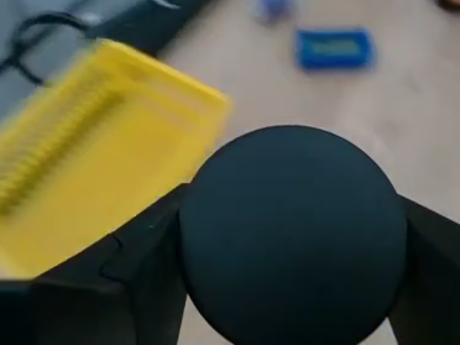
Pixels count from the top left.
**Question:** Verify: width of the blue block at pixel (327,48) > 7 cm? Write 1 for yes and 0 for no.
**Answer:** 0

